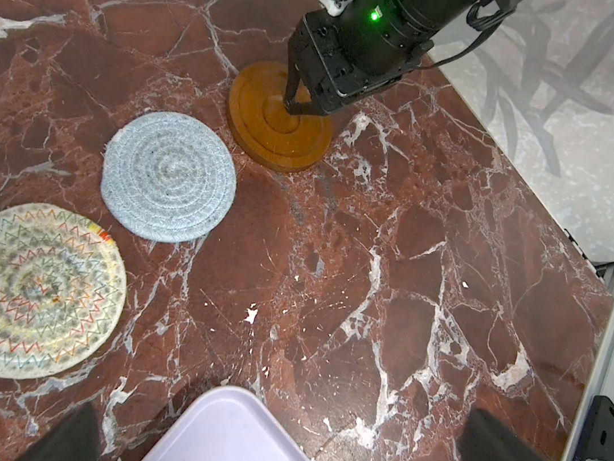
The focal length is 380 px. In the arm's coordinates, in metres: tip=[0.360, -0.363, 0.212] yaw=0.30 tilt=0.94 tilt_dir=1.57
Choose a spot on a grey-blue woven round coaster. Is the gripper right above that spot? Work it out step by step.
Grey-blue woven round coaster: pixel (168, 169)
Going straight down, the gripper lands at: (164, 409)
Gap right in the picture ≈ -0.017 m
Gap up in the picture ≈ 0.164 m
Picture right, in the arm's axes = (cos(yaw), sin(yaw)) = (cos(0.30), sin(0.30)) = (0.955, 0.296)
Picture up, in the arm's axes = (-sin(yaw), cos(yaw)) = (-0.296, 0.955)
Move = gap right × picture right + gap up × picture up = -0.017 × (0.955, 0.296) + 0.164 × (-0.296, 0.955) = (-0.065, 0.152) m
New position = tip + move = (0.360, -0.363) + (-0.065, 0.152) = (0.295, -0.211) m
Length of the move = √((-0.065)² + 0.152²) = 0.165 m
Lined up (within 0.02 m)? 0.165 ≥ 0.02, so no
